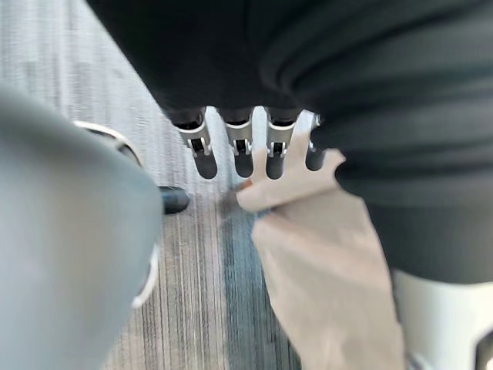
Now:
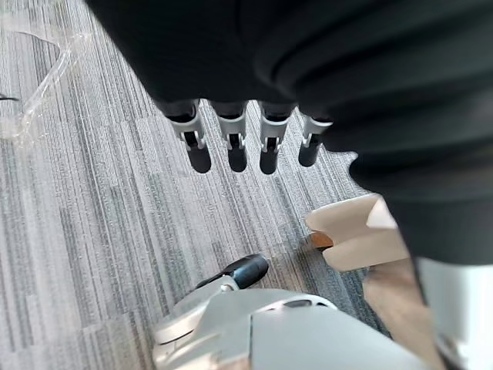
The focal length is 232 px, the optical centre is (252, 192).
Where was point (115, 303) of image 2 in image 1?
out of view
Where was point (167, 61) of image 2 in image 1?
on the gripper
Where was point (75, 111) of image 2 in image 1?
out of view
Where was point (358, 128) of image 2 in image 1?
on the gripper
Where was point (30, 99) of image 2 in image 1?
out of view
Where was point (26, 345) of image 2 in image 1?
out of view
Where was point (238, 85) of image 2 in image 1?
on the gripper
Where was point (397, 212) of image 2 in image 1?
on the gripper
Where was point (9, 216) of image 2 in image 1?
out of view
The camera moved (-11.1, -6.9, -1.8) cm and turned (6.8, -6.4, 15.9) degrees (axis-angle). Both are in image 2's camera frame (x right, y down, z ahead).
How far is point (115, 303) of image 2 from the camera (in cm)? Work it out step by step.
In image 1: out of view, so can't triangulate
Depth ≈ 51.4 cm
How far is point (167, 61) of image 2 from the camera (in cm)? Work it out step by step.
In image 1: it moves with the camera, so can't triangulate
Depth ≈ 7.3 cm
